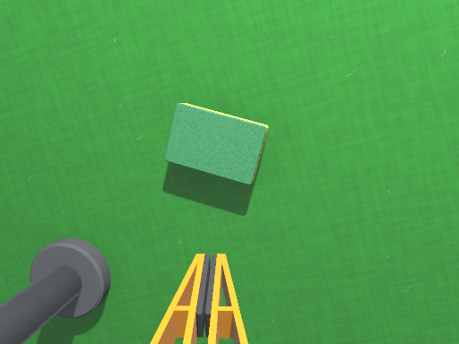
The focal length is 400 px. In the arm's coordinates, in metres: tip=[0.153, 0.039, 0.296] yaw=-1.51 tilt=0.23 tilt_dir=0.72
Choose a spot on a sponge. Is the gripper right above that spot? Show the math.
Sponge: at (215, 142)
Spot straight below the gripper: (268, 160)
Offset right in the picture ≈ -0.049 m
Offset up in the picture ≈ 0.019 m
Picture right, in the arm's axes = (cos(yaw), sin(yaw)) = (cos(-1.51), sin(-1.51)) = (0.061, -0.998)
Picture up, in the arm's axes = (-sin(yaw), cos(yaw)) = (0.998, 0.061)
Move = offset right × picture right + offset up × picture up = -0.049 × (0.061, -0.998) + 0.019 × (0.998, 0.061) = (0.016, 0.050) m
Goal = tip + move = (0.153, 0.039) + (0.016, 0.050) = (0.169, 0.089) m
Length of the move = √(0.016² + 0.050²) = 0.052 m
Lined up (within 0.02 m)? 0.052 ≥ 0.02, so no
